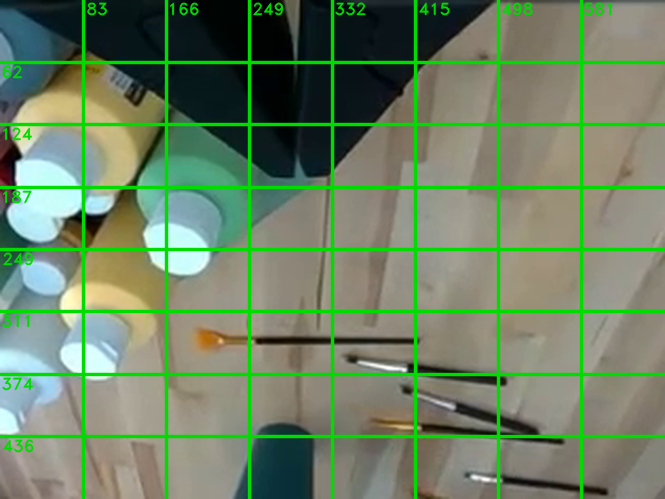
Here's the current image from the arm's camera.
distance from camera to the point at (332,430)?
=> 62.6 cm.
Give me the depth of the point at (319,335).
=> 54.1 cm.
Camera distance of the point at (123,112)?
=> 27.1 cm.
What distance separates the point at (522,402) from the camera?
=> 57.1 cm.
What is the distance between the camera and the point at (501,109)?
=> 39.5 cm.
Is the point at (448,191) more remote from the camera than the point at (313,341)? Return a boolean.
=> False
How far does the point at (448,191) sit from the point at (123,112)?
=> 22.9 cm.
